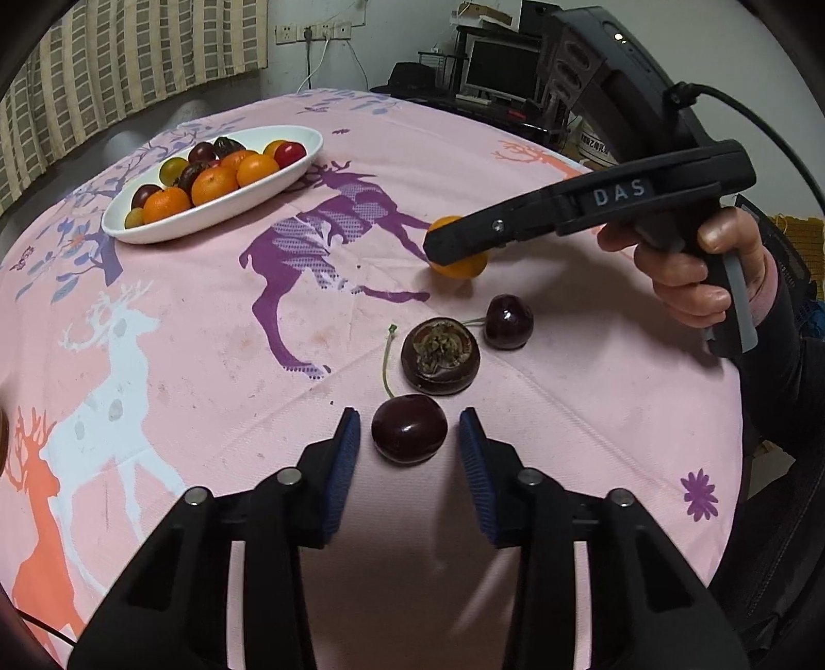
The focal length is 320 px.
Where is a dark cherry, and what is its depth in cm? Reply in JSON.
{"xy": [409, 429], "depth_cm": 11.4}
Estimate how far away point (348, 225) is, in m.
0.226
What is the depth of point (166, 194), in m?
0.186
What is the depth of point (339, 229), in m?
0.223
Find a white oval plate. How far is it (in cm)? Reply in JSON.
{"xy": [155, 231], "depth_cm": 17.4}
